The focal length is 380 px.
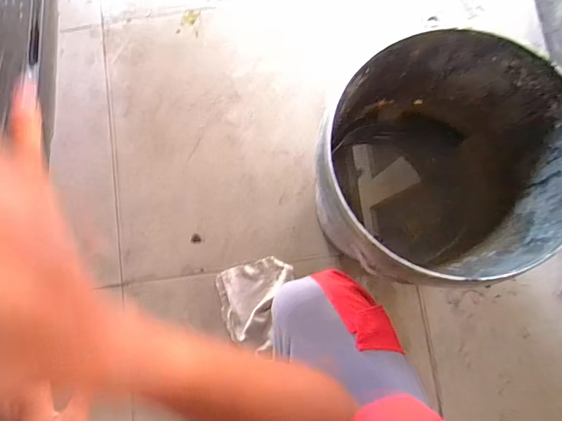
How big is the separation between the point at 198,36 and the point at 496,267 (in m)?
0.760

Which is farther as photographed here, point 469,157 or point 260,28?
point 260,28

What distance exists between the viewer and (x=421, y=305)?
78.3 centimetres

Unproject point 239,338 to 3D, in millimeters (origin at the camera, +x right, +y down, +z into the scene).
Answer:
(-85, 256, 765)

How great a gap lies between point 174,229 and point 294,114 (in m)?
0.360

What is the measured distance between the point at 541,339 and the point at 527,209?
384 mm

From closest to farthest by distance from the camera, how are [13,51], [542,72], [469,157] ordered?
1. [13,51]
2. [542,72]
3. [469,157]

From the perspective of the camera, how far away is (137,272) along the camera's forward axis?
0.802 metres

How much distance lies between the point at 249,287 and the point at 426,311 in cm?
35.7

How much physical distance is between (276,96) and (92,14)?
49.7 cm

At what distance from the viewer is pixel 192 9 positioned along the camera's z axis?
0.886 metres

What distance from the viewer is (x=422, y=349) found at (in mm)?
783

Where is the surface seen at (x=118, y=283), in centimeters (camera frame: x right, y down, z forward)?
(-34.8, 15.6, 79.6)

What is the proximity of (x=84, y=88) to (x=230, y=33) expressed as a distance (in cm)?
36.0

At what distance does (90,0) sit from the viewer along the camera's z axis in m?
0.887

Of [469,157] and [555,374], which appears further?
[555,374]

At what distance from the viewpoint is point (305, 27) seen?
2.952 feet

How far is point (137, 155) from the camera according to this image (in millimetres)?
834

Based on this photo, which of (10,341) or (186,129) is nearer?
(10,341)

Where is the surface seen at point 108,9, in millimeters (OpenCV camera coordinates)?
(-420, -487, 902)

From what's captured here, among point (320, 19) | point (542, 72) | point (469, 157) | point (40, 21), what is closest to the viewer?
point (40, 21)

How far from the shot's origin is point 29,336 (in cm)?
13.9

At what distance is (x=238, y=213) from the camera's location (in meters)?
0.815
